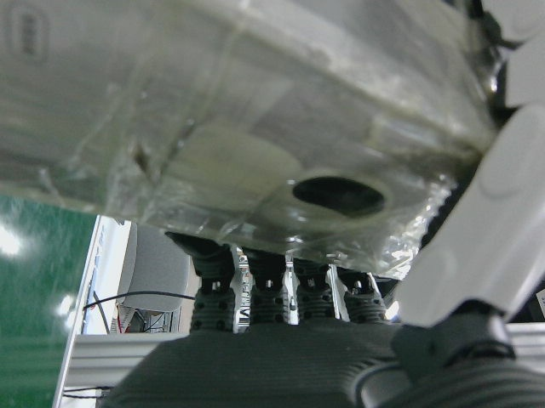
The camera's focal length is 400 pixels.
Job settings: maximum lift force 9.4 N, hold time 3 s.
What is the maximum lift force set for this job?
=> 9.4 N
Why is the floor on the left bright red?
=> It isn't red; it's green.
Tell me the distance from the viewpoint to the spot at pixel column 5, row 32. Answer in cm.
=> 8.8
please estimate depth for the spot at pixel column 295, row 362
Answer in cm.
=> 12.0
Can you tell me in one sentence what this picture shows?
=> A close-up view from a gripper shows a package in shiny clear plastic above a row of black ribbed suction cups, with a green floor and some equipment in the background.
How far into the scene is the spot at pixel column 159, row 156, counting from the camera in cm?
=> 11.2
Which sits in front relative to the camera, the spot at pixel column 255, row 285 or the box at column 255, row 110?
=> box at column 255, row 110
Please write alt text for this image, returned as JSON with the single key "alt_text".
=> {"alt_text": "Close-up of a plastic-wrapped package near black ribbed suction cups, with a shiny green floor behind"}
